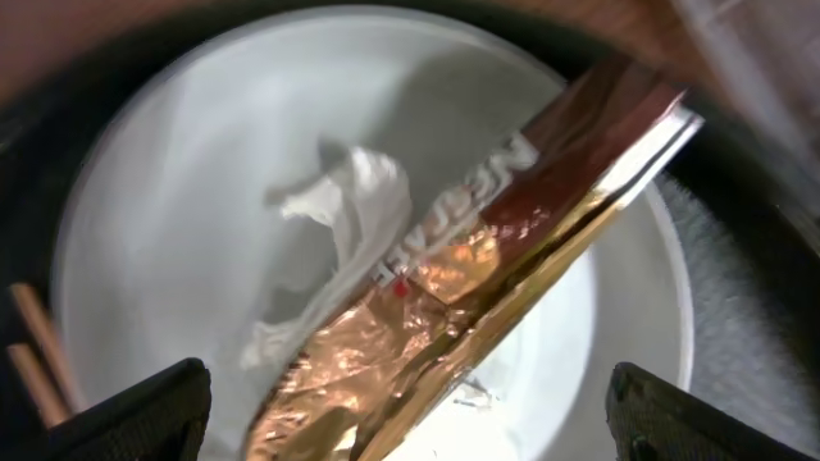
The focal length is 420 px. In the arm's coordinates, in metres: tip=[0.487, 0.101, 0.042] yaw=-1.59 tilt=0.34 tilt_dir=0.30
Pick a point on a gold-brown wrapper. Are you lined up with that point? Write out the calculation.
Gold-brown wrapper: pixel (382, 363)
Going straight down, the gripper lands at: (408, 371)
Offset right in the image: about -0.006 m
Offset up in the image: about 0.001 m
Image right, in the arm's axes = (cos(yaw), sin(yaw)) = (cos(-1.59), sin(-1.59)) = (-0.019, -1.000)
Image up, in the arm's axes = (-sin(yaw), cos(yaw)) = (1.000, -0.019)
Move = offset right * image right + offset up * image up = -0.006 * (-0.019, -1.000) + 0.001 * (1.000, -0.019) = (0.001, 0.006) m
Goal = tip + move = (0.487, 0.101) + (0.001, 0.006) = (0.488, 0.107) m
Distance to move = sqrt(0.001^2 + 0.006^2) = 0.006 m
Lined up (within 0.02 m)? 0.006 < 0.02, so yes
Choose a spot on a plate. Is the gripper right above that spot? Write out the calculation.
Plate: pixel (391, 81)
Going straight down, the gripper lands at: (408, 371)
Offset right in the image: about -0.009 m
Offset up in the image: about 0.076 m
Image right, in the arm's axes = (cos(yaw), sin(yaw)) = (cos(-1.59), sin(-1.59)) = (-0.019, -1.000)
Image up, in the arm's axes = (-sin(yaw), cos(yaw)) = (1.000, -0.019)
Move = offset right * image right + offset up * image up = -0.009 * (-0.019, -1.000) + 0.076 * (1.000, -0.019) = (0.076, 0.008) m
Goal = tip + move = (0.487, 0.101) + (0.076, 0.008) = (0.563, 0.109) m
Distance to move = sqrt(0.076^2 + 0.008^2) = 0.076 m
Lined up (within 0.02 m)? 0.076 >= 0.02, so no
